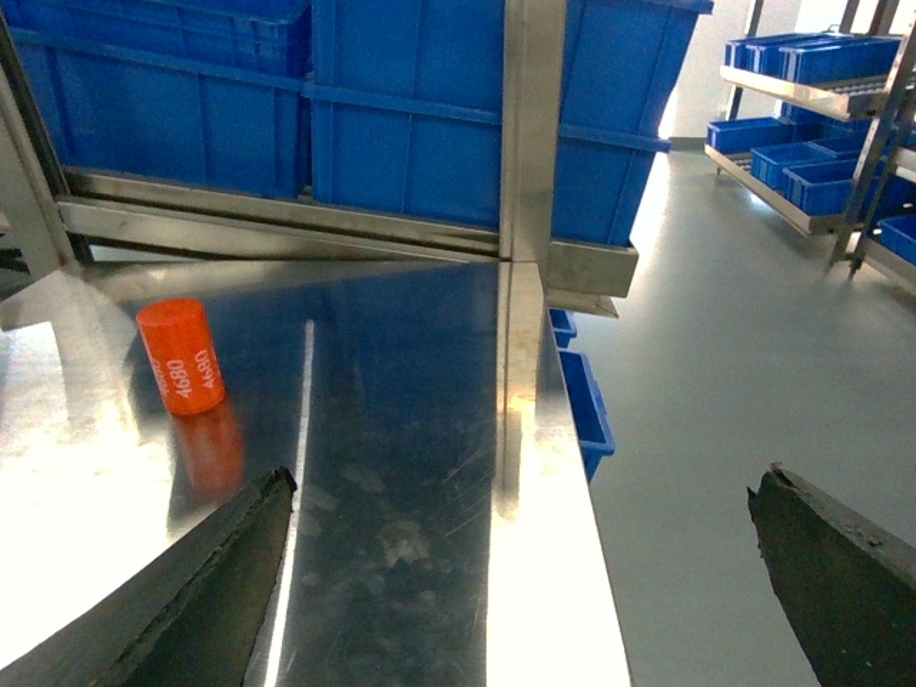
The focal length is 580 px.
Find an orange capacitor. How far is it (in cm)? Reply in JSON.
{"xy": [173, 325], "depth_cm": 41.8}
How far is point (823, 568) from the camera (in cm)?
8.1
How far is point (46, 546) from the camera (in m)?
0.343
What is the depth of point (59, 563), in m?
0.333
